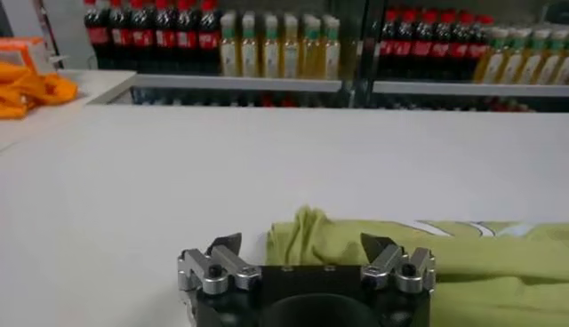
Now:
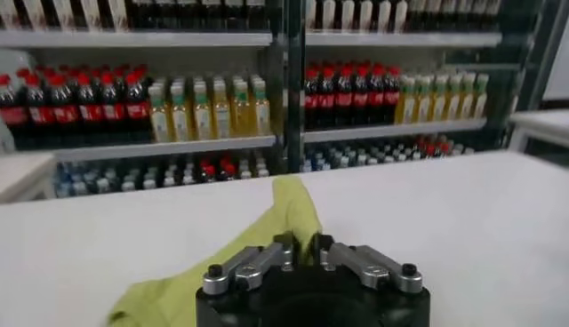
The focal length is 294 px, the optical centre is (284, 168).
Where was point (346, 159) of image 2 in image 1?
hidden
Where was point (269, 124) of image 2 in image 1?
[337, 68]
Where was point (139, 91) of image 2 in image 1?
[211, 20]
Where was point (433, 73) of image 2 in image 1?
[530, 27]
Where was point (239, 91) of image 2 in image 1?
[311, 29]
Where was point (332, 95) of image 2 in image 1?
[409, 42]
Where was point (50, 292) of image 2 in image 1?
[156, 173]
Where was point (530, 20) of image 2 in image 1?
out of view
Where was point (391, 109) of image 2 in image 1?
[473, 65]
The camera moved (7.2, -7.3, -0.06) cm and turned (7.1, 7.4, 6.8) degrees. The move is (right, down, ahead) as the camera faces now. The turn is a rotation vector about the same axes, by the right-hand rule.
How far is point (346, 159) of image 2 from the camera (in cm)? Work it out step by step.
Same point in image 1: hidden, so can't triangulate
Depth by eye ≈ 122.8 cm
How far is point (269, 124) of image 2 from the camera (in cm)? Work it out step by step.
Same point in image 1: (337, 68)
Lens distortion: small
Corrected for the turn = (337, 68) rotated by (-7.1, -7.4, -6.8) degrees = (288, 105)
Disparity in x = 288 - 269 = 19 px
Pixels from centre = 288 - 284 = 4 px
Depth = (focal length × move right - pixels from centre × move ahead) / disparity = (294 × 7.2 - 4 × (-0.06)) / 19 = (2116.8 - (-0.24)) / 19 = 2117.04 / 19 = 111.4 cm
